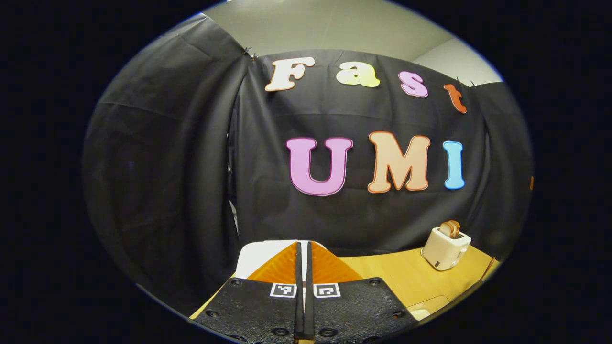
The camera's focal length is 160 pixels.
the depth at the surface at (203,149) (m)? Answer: The range from the camera to the surface at (203,149) is 0.525 m.
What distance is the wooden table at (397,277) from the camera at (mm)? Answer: The z-distance from the camera to the wooden table at (397,277) is 380 mm.
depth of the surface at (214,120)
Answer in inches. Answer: The surface at (214,120) appears at a camera distance of 22.3 in.
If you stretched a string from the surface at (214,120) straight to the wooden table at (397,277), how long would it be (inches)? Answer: In the real scene, the surface at (214,120) and the wooden table at (397,277) are separated by 42.5 in, point to point.
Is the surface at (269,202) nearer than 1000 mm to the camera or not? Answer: yes
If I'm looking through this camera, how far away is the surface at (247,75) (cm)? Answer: From the viewpoint of this photo, the surface at (247,75) is 70.9 cm away.
